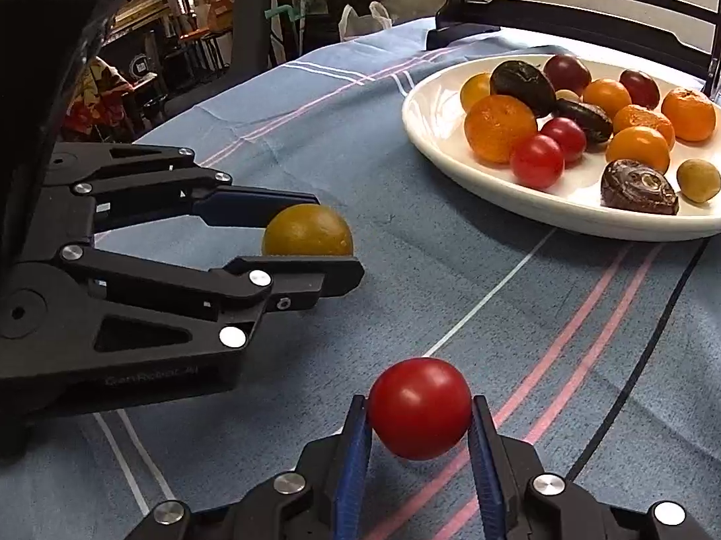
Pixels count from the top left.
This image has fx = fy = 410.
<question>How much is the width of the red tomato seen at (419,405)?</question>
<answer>Approximately 3.0 cm.</answer>
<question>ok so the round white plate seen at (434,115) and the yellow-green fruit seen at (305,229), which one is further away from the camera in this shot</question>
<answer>The round white plate.</answer>
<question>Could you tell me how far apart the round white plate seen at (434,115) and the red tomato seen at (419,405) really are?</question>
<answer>Approximately 22.4 cm.</answer>
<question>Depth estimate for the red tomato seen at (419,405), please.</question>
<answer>Approximately 10.6 cm.</answer>
